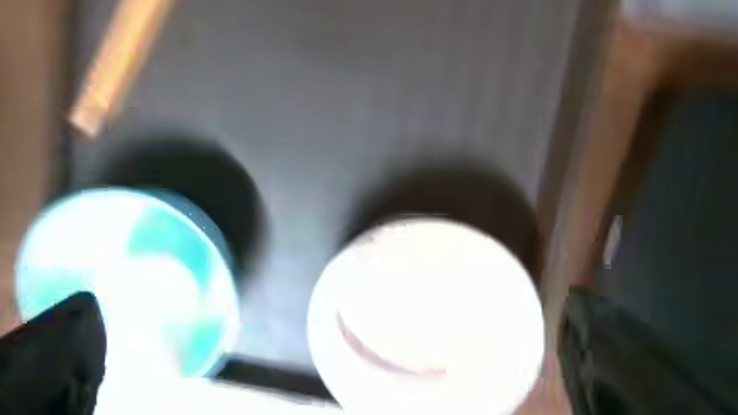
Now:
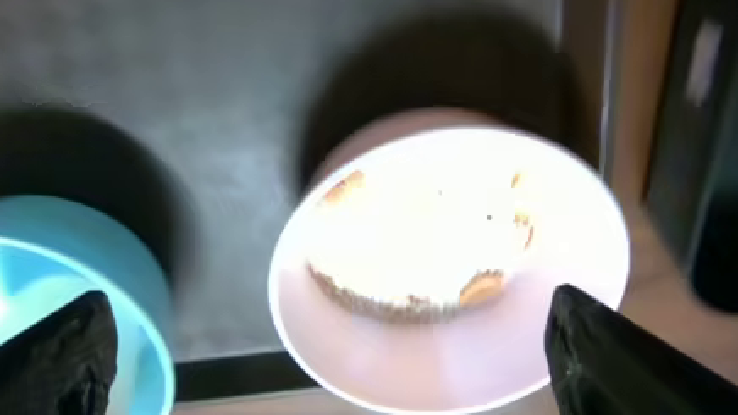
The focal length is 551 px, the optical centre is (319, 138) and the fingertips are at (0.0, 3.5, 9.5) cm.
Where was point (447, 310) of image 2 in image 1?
[411, 371]
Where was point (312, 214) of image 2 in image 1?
[348, 264]
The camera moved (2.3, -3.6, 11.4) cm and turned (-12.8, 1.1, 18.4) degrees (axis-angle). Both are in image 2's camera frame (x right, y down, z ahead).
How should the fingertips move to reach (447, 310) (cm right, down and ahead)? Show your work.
Match in image 1: (411, 371)
Lens distortion: small
Without the rotation = (411, 371) rotated by (12.8, -1.1, -18.4) degrees = (441, 202)
Shift in y = 202 − 310 = -108 px
Pixels from centre = 202 − 138 = 64 px
Depth = (focal length × move down − pixels from centre × move ahead) ÷ shift = (551 × (-3.6) − 64 × 11.4) ÷ (-108) = (-1983.6 − 729.6) ÷ (-108) = -2713.2 ÷ (-108) = 25.1 cm
Right of the camera = (x − centre x) × depth ÷ focal length = (447 − 319) × 25.1 ÷ 551 = 5.8 cm
Down from the camera = (y − centre y) × depth ÷ focal length = (310 − 138) × 25.1 ÷ 551 = 7.8 cm
From the fingertips = (right, down, depth) − fingertips = (5.8, 7.8, 25.1) − (0.0, 3.5, 9.5) = (5.8, 4.3, 15.6) cm
Is that point where the fingertips would close? no
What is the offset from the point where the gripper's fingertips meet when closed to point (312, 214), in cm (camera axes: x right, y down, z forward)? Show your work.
Match in image 1: (348, 264)
Lens distortion: small
Without the rotation = (348, 264) rotated by (12.8, -1.1, -18.4) degrees = (355, 127)
Shift in y = 127 − 214 = -87 px
Pixels from centre = 127 − 138 = -11 px
Depth = (focal length × move down − pixels from centre × move ahead) ÷ shift = (551 × (-3.6) − (-11) × 11.4) ÷ (-87) = (-1983.6 − (-125.4)) ÷ (-87) = -1858.2 ÷ (-87) = 21.4 cm
Right of the camera = (x − centre x) × depth ÷ focal length = (312 − 319) × 21.4 ÷ 551 = -0.3 cm
Down from the camera = (y − centre y) × depth ÷ focal length = (214 − 138) × 21.4 ÷ 551 = 3.0 cm
From the fingertips = (right, down, depth) − fingertips = (-0.3, 3.0, 21.4) − (0.0, 3.5, 9.5) = (-0.3, -0.5, 11.9) cm
Is that point where the fingertips would close? no
